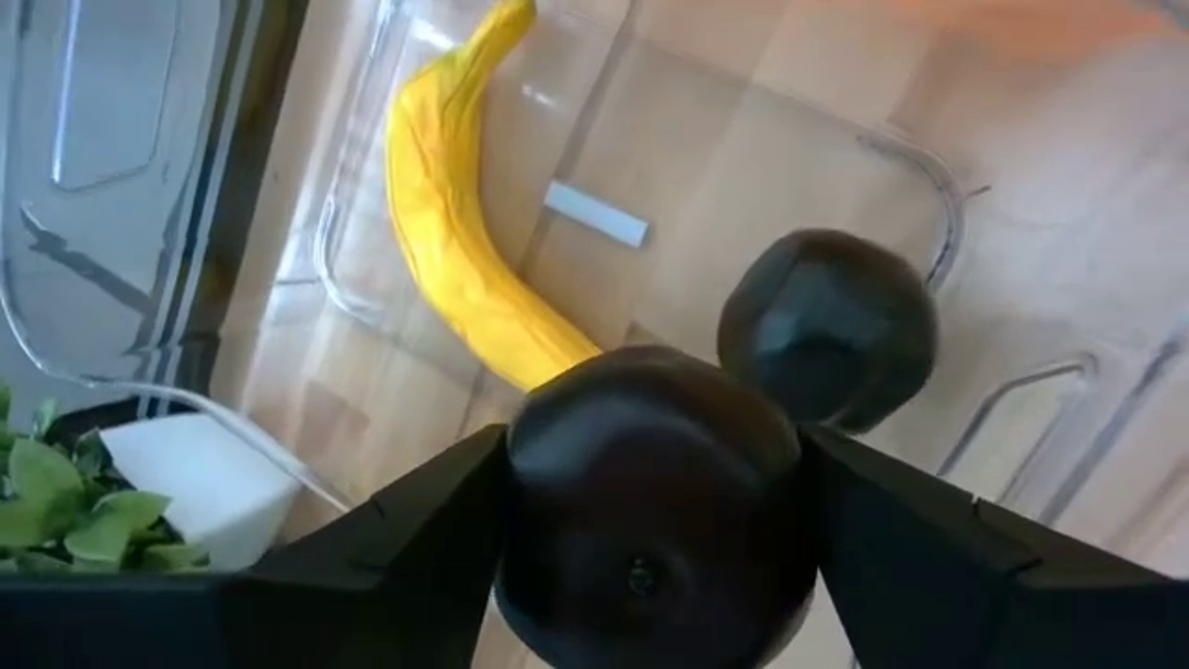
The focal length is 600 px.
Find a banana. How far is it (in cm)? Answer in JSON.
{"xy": [456, 222], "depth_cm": 20.2}
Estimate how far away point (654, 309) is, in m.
0.216
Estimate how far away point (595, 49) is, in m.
0.208
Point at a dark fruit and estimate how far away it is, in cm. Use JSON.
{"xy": [649, 502], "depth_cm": 8.5}
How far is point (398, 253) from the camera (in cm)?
25.1
